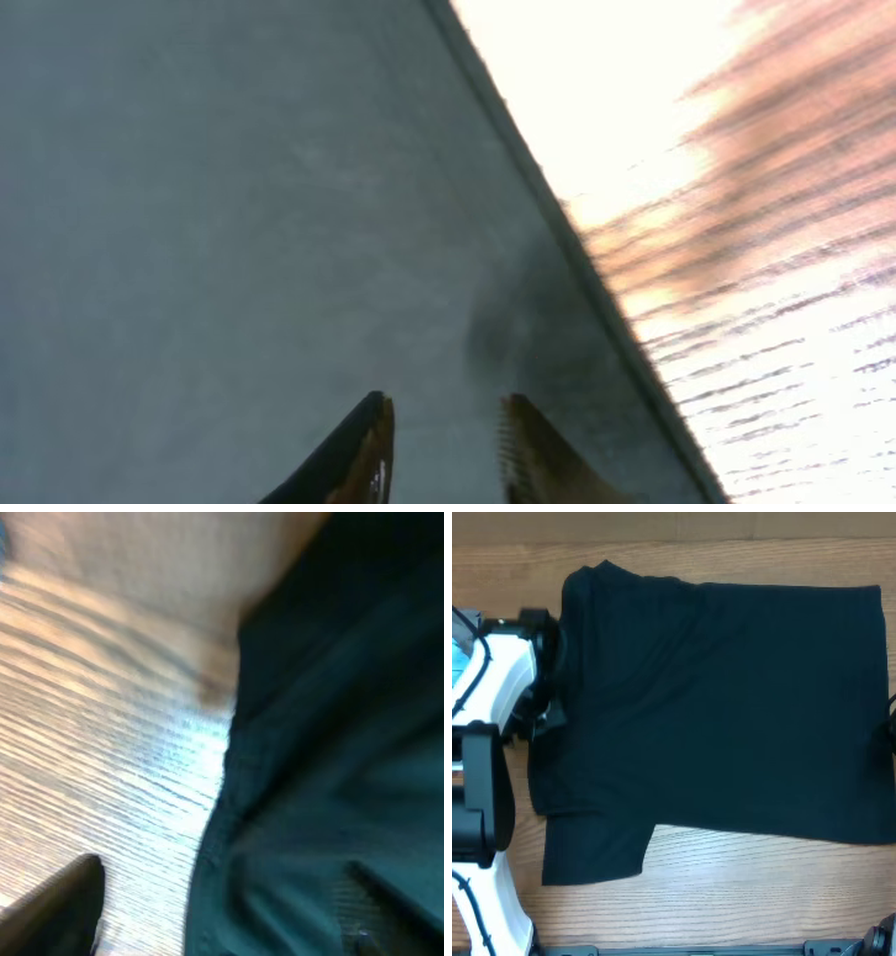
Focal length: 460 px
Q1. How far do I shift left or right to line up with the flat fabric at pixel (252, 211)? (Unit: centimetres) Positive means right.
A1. -6.3

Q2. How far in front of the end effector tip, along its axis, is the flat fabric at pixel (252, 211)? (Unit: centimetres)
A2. 6.8

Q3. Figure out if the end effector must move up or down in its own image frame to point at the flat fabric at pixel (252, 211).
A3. up

